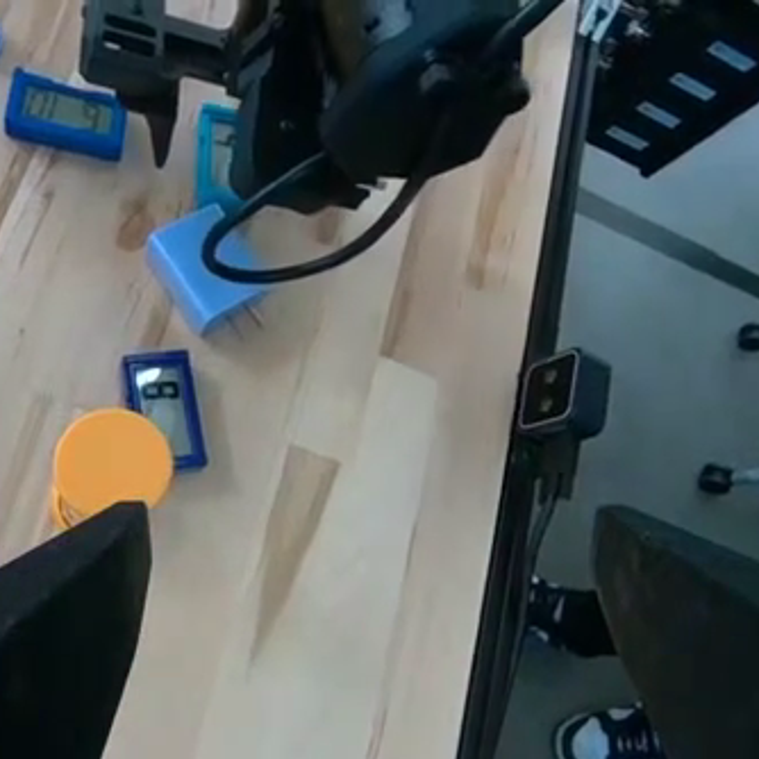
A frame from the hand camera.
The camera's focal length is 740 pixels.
Which half of the photo would you search to find the blue rectangle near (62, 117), left or right?
A. right B. left
Answer: B
Suppose the picture were reflected as in a mirror. Where would the blue rectangle sit relative to the gripper, right or left?
A. left B. right
Answer: B
